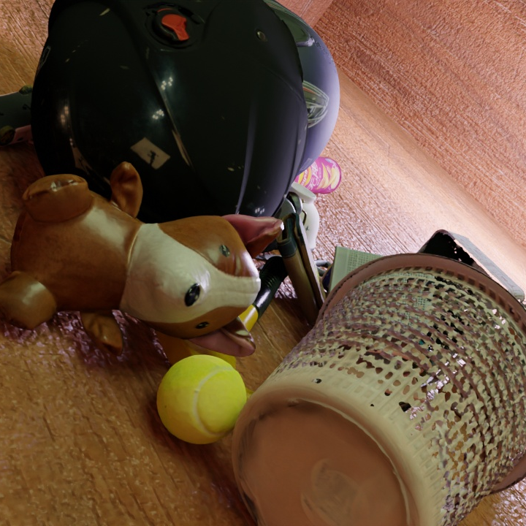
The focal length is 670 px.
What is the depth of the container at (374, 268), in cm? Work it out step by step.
Edges: (314, 327), (432, 257)
Real size across the line of sight ≈ 15.3 cm
Apparent size = √((432 - 314)² + (327 - 257)²) = 137 px
Distance = focal length × real size / apparent size = 670 × 15.3 / 137 = 74.8 cm
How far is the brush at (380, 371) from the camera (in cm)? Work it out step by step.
Edges: (295, 350), (446, 380)
Real size across the line of sight ≈ 16.7 cm
Apparent size = √((446 - 295)² + (380 - 350)²) = 154 px
Distance = focal length × real size / apparent size = 670 × 16.7 / 154 = 72.7 cm
